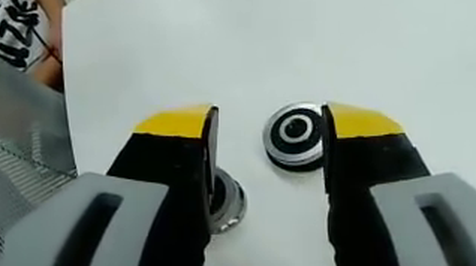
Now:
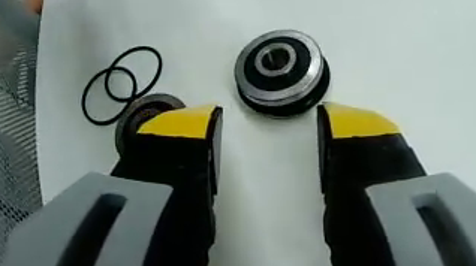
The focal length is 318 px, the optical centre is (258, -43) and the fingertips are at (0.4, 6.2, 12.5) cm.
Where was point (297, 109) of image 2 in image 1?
[316, 165]
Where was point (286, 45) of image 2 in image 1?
[303, 116]
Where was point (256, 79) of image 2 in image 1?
[281, 145]
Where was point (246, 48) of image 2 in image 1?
[270, 119]
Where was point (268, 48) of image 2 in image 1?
[289, 119]
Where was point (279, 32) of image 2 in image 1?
[296, 104]
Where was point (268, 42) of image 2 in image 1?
[289, 114]
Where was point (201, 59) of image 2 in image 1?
[228, 129]
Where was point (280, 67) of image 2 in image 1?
[300, 135]
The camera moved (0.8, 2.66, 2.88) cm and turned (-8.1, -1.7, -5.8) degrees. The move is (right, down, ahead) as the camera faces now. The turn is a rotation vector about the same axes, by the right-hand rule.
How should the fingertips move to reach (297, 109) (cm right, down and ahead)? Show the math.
Same point in image 1: (316, 165)
Lens distortion: too large to triangulate
Depth ≈ 12.6 cm
Right of the camera ≈ 1.7 cm
Down from the camera ≈ 6.6 cm
From the fingertips = (right, down, depth) - fingertips = (1.7, 6.6, 12.6) - (0.4, 6.2, 12.5) = (1.3, 0.4, 0.1) cm
Is that point where the fingertips would close? yes
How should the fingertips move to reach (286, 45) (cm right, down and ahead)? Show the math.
Same point in image 1: (303, 116)
Lens distortion: too large to triangulate
Depth ≈ 14.3 cm
Right of the camera = (x - centre x) * depth / focal length = (286 - 258) * 14.3 / 318 = 1.3 cm
Down from the camera = (y - centre y) * depth / focal length = (45 - (-43)) * 14.3 / 318 = 4.0 cm
From the fingertips = (right, down, depth) - fingertips = (1.3, 4.0, 14.3) - (0.4, 6.2, 12.5) = (0.9, -2.2, 1.8) cm
Is that point where the fingertips would close? no
